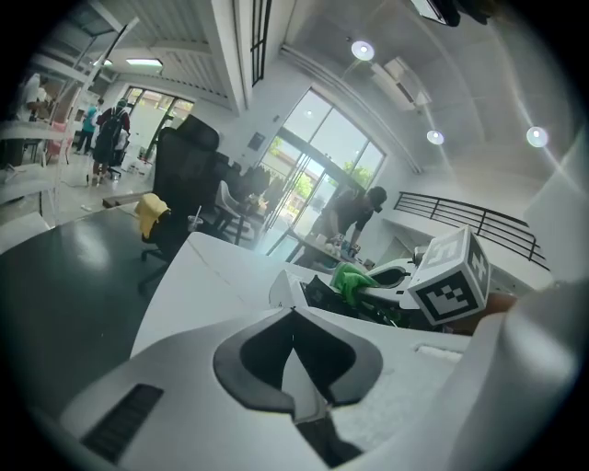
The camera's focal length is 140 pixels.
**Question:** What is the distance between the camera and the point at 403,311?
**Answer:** About 139 millimetres.

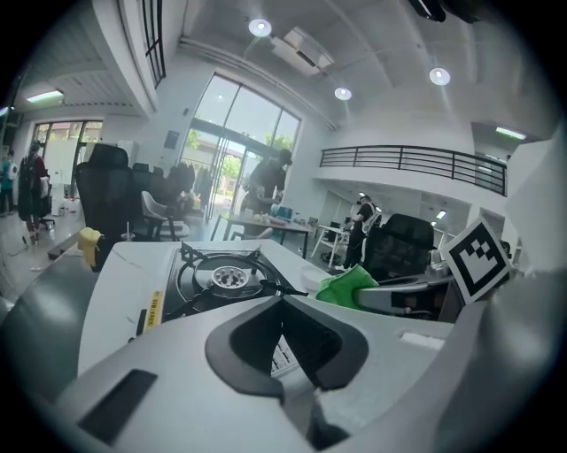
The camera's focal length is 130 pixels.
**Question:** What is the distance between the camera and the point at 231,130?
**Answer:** About 3192 millimetres.

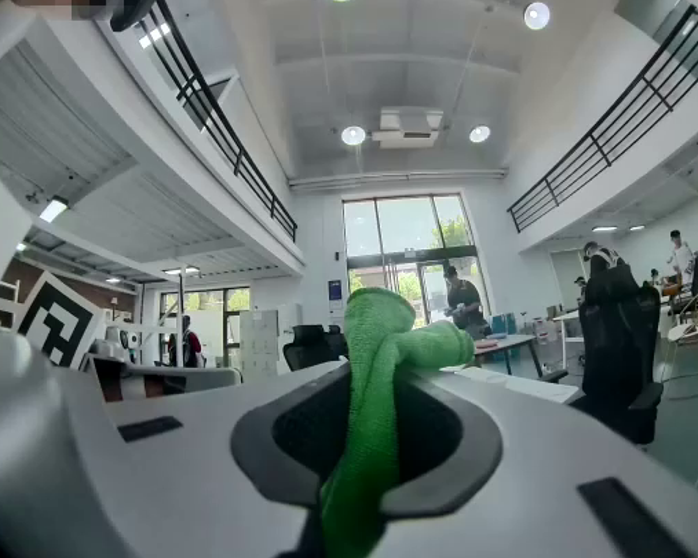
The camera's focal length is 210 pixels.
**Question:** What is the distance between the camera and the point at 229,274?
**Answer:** About 4822 millimetres.

